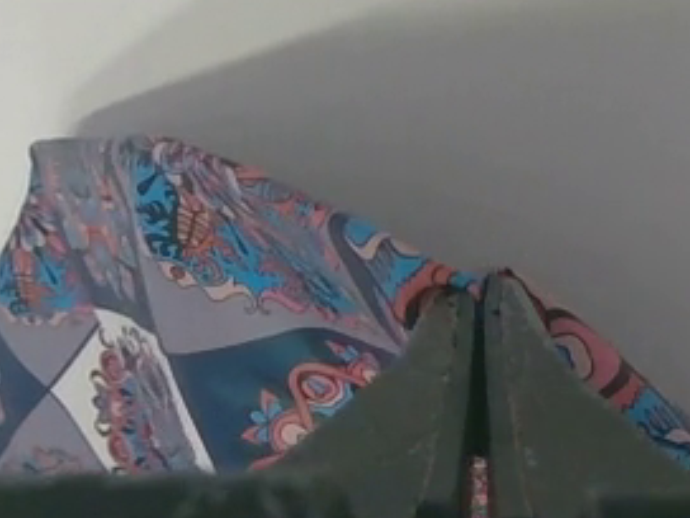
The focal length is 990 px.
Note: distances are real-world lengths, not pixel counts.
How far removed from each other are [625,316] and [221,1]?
166mm

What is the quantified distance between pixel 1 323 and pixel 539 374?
37.6 cm

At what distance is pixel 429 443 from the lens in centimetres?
8.6

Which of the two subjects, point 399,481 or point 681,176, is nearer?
point 399,481

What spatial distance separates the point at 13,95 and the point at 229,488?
0.393 meters

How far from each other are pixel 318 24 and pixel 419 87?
0.041 metres

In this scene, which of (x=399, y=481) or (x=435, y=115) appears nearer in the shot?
(x=399, y=481)

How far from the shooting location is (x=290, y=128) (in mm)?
323

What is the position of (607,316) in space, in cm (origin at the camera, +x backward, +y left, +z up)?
(-27.4, -7.4, -1.6)

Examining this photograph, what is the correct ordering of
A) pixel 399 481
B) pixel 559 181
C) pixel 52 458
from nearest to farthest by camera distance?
pixel 399 481
pixel 559 181
pixel 52 458

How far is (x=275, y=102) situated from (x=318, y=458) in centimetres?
25.1

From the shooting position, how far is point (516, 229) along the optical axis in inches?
11.18

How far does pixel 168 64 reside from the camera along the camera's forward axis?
1.147 ft

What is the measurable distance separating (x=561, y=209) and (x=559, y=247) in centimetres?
1.1

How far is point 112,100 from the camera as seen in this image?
37.0cm

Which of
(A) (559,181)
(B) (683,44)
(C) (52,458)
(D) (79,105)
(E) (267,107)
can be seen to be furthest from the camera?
(C) (52,458)

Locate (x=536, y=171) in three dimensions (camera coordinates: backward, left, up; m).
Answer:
(-0.275, -0.054, 0.025)

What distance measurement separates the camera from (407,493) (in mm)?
73

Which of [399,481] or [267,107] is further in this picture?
[267,107]

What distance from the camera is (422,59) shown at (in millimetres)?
288

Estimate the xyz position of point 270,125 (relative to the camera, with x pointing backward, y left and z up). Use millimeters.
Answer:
(-328, 24, 44)

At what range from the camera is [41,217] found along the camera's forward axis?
0.405 meters

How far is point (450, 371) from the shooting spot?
104 mm
